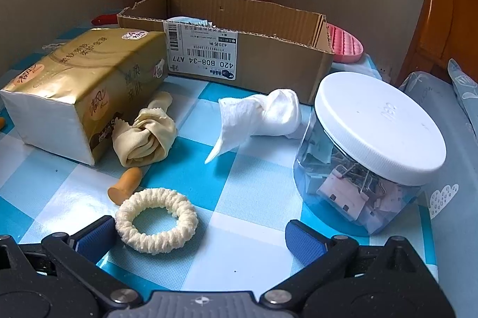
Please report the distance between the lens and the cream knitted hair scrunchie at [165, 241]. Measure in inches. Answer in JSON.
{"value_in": 5.3}

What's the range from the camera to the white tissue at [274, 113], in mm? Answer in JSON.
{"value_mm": 193}

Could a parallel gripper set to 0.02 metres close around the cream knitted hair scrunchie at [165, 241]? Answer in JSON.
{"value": false}

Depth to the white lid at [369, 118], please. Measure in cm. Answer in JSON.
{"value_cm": 12.4}

